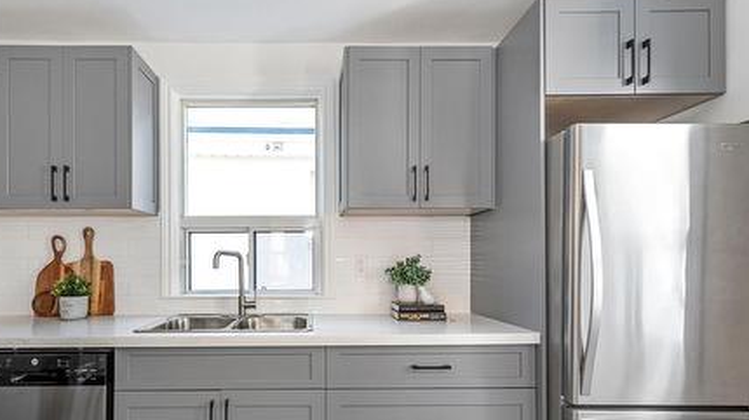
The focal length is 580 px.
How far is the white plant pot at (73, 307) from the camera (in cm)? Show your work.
Edges: (58, 307), (89, 307)
Real size ≈ 15.7 cm
Size in pixels = 89 − 58 = 31 px
Depth = focal length × real size / size in pixels = 580 × 15.7 / 31 = 293.7 cm
